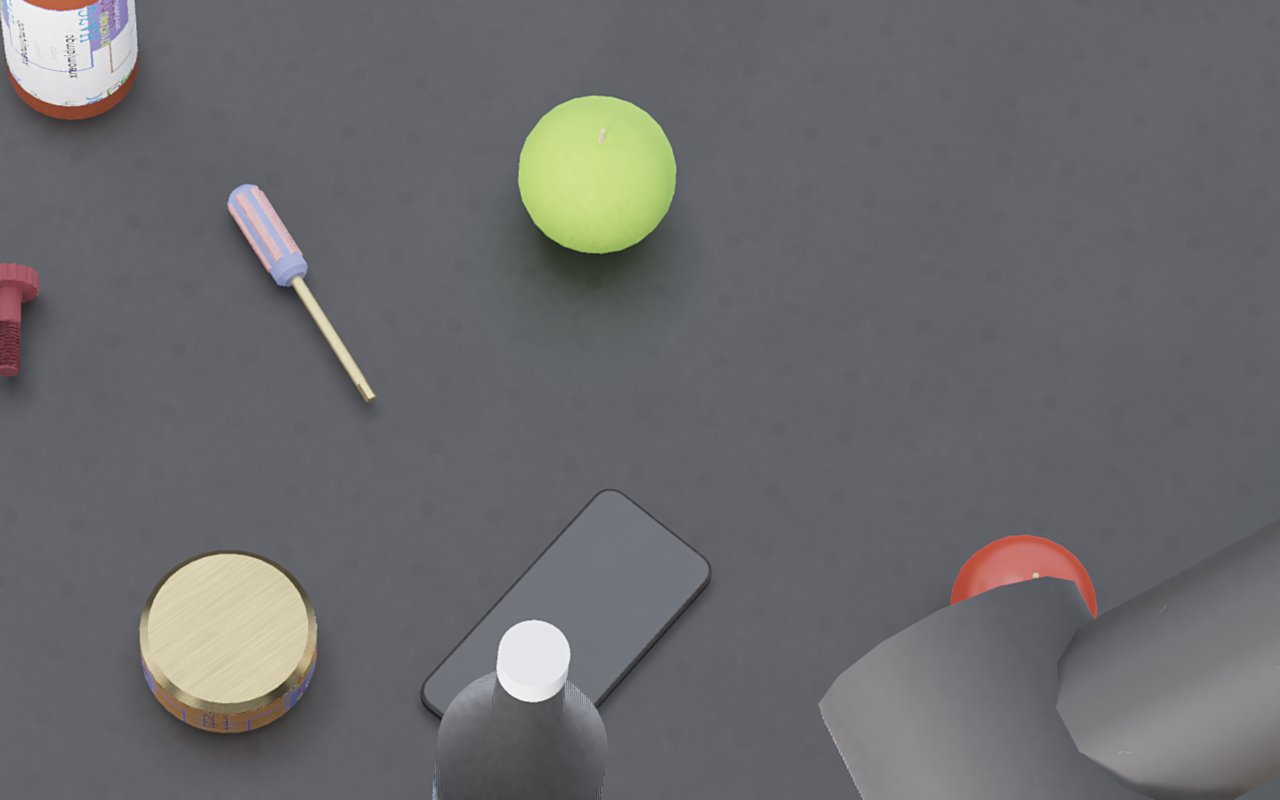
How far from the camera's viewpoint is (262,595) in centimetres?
222.1

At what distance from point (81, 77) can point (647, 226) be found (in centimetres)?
29.6

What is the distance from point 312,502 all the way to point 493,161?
0.212 meters

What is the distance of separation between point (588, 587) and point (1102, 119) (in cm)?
38.3

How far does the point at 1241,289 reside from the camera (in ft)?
7.755

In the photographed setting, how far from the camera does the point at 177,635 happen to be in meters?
2.209

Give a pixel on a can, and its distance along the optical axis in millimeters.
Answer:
[228,641], 2210 millimeters

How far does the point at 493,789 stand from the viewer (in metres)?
2.008

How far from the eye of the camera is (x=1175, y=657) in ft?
5.128

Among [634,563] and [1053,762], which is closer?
[1053,762]

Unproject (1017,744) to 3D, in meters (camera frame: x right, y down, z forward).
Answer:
(0.129, 0.118, 1.569)

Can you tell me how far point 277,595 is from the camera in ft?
7.287

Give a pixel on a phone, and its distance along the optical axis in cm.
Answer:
[590,597], 226.0 cm

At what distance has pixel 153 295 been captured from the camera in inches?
91.39

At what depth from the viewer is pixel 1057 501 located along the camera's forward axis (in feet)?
7.571

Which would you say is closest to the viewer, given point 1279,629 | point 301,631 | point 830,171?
point 1279,629

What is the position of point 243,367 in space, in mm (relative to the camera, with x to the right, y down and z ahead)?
(-199, -16, 2308)

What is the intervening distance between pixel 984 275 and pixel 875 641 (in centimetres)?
21.2

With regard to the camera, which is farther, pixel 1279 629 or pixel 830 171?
pixel 830 171
